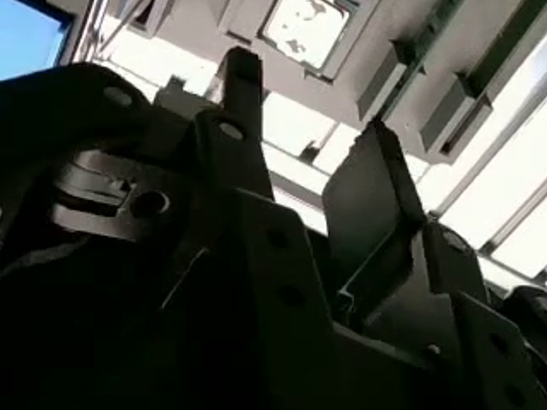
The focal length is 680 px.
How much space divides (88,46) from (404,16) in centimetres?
17.9

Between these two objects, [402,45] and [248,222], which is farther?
[402,45]

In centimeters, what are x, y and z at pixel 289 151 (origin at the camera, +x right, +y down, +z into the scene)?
(0.9, -2.9, 36.5)

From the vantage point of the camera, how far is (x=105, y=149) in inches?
4.02

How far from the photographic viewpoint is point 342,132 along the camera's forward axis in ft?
1.172

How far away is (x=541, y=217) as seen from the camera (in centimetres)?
38.0

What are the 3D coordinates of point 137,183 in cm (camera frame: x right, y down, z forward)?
(-2.1, -0.3, 10.4)

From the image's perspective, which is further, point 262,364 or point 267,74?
point 267,74

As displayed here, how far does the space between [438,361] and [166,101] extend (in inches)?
2.49

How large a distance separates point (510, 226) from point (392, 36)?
5.41 inches

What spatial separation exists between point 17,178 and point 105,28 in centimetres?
10.9

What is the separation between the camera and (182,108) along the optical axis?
0.121m

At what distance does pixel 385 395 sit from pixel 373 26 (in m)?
0.245

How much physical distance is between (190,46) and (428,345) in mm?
253

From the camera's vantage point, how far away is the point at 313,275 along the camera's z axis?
3.48 inches

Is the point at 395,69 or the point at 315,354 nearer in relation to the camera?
the point at 315,354

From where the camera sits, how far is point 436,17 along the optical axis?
29.5 cm

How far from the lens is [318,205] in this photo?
38.4 centimetres

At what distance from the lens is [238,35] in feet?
1.022

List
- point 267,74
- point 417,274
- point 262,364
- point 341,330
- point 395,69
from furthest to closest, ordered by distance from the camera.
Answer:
point 267,74 > point 395,69 > point 417,274 > point 341,330 > point 262,364

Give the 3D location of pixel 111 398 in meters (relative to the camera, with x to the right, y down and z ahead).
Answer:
(-0.017, 0.020, 0.070)

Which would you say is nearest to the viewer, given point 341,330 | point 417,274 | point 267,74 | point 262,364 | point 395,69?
point 262,364

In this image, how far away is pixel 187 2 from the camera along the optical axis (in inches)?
12.31
